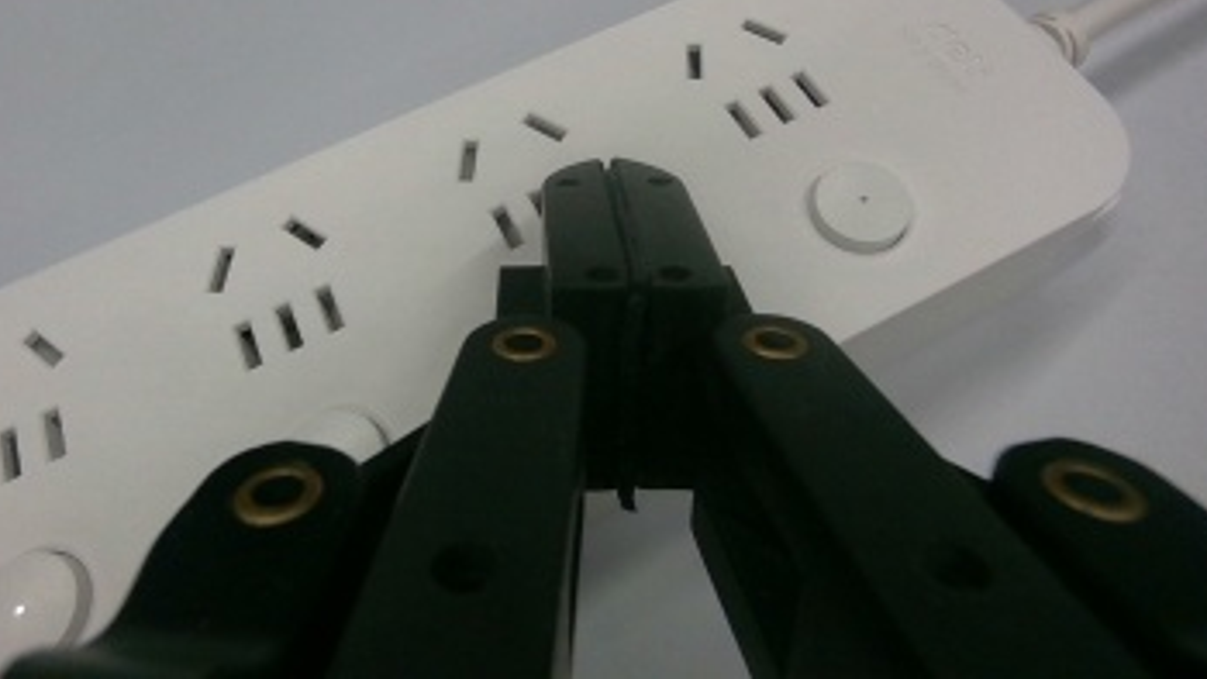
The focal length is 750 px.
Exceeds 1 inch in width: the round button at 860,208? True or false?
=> False.
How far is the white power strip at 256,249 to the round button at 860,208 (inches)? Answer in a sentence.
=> Measured in 3D, the distance from the white power strip at 256,249 to the round button at 860,208 is 3.7 inches.
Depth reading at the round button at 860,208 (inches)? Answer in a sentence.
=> Looking through the camera, the round button at 860,208 is about 4.4 inches away.
